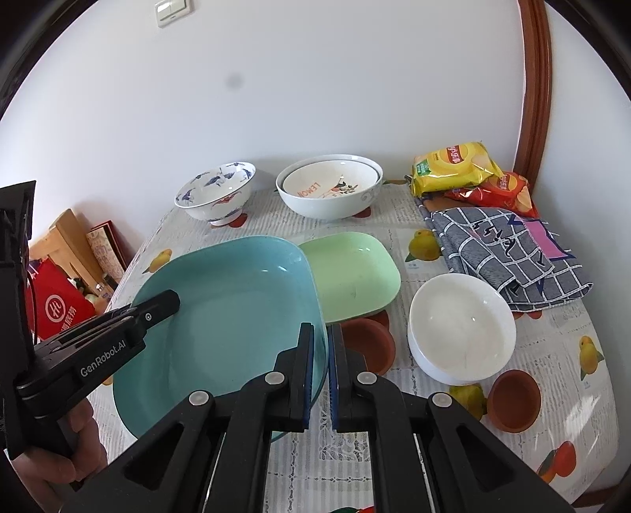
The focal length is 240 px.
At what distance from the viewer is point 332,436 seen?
0.200 metres

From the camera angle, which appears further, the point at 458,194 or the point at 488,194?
the point at 458,194

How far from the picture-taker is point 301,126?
46.0 centimetres

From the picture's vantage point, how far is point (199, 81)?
1.193ft

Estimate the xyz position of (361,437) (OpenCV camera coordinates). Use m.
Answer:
(0.040, 0.165, 0.195)

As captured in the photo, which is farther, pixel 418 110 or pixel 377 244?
pixel 418 110

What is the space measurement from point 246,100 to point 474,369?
0.606 m

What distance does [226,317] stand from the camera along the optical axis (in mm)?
162

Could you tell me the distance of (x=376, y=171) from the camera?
42.7 centimetres

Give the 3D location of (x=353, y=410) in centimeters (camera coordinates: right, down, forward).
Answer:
(1.0, 4.3, 6.6)

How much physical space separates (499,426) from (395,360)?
0.145m

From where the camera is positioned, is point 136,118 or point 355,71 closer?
point 355,71

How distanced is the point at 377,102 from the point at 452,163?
0.664 ft

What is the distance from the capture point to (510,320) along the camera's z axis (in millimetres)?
196

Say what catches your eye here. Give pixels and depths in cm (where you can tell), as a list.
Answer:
- teal plate [233,312]: 16.4 cm
- blue-patterned bowl [217,193]
- checked cloth [505,253]: 29.2 cm
- green plate [355,272]: 33.9 cm
- white bowl [462,328]: 24.6 cm

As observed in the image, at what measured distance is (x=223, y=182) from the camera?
51.2cm

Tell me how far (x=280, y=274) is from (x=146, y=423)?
0.143m

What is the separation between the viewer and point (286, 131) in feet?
1.532
